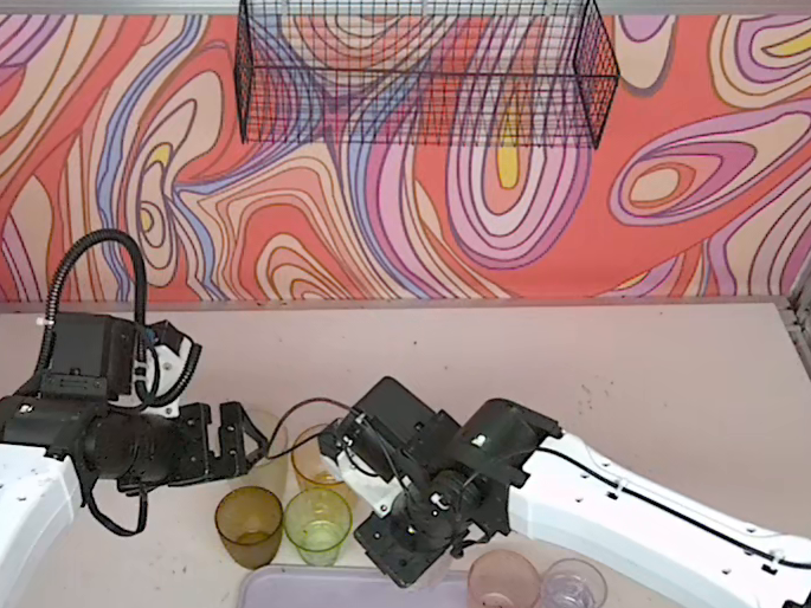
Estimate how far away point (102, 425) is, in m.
0.604
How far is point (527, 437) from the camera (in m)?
0.583
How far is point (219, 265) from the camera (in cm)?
121.9
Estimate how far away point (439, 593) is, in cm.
94.9
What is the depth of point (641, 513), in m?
0.528
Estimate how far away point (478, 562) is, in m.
0.886
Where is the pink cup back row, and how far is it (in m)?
(503, 584), 0.923 m
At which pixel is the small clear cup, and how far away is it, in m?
(579, 586), 0.908 m
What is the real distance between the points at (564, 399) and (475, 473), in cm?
59.0
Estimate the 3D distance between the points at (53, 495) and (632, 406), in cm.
79.1
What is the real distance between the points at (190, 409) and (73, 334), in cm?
12.7
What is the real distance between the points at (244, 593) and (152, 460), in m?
0.289
